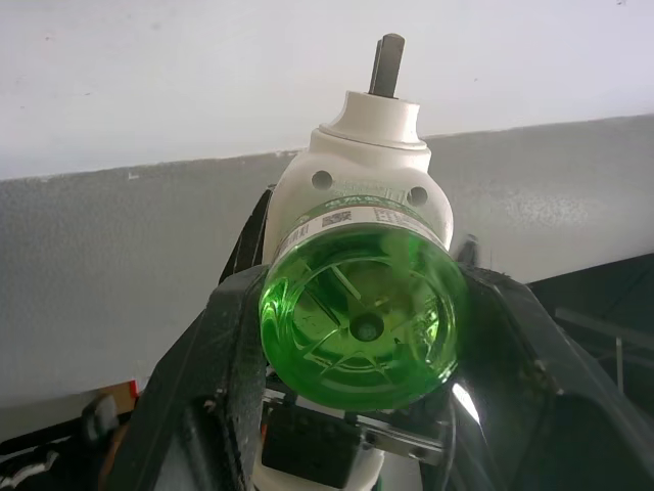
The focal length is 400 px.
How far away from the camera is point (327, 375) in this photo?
8.6 cm

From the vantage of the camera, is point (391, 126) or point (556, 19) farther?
point (556, 19)

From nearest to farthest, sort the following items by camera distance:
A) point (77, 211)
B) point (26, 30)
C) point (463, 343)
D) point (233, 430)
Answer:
point (233, 430) < point (463, 343) < point (26, 30) < point (77, 211)

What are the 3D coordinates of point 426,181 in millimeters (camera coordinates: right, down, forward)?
(25, -15, 101)

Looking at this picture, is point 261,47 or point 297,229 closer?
point 297,229

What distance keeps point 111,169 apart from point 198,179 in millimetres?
130

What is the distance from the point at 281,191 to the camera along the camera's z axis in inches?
4.22

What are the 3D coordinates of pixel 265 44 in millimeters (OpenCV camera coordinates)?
(-43, -139, 283)

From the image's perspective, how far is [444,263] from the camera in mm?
79

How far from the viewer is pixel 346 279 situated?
0.080 metres

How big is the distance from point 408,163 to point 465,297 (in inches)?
1.46

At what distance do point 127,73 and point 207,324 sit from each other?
0.286m

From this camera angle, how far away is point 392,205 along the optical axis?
9.1 cm

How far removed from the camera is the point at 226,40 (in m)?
0.266

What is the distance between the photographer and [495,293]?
7.5 cm

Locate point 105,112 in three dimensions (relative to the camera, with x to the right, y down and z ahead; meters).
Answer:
(-0.200, -0.118, 0.364)

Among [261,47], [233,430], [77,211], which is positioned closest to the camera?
[233,430]

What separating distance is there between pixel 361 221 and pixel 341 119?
0.119 feet

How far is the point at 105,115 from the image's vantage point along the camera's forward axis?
1.227 feet

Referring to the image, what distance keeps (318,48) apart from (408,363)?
11.00 inches

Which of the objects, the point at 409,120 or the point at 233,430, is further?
the point at 409,120

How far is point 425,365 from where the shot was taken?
0.085m
